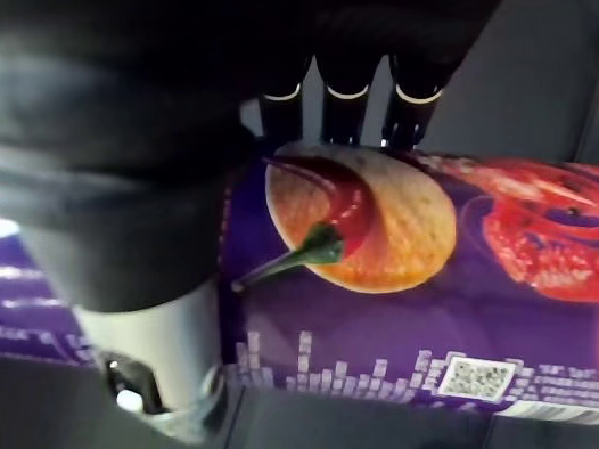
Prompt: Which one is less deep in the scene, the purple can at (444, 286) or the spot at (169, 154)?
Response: The spot at (169, 154) sits closer.

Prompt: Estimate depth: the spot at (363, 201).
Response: Its depth is about 0.086 meters.

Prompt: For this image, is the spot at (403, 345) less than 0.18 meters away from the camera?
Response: Yes.

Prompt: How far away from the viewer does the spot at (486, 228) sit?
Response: 0.085 meters, roughly.

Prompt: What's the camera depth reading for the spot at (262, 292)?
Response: 0.080 meters or so.

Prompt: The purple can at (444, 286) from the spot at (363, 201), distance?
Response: Roughly 0.027 meters.

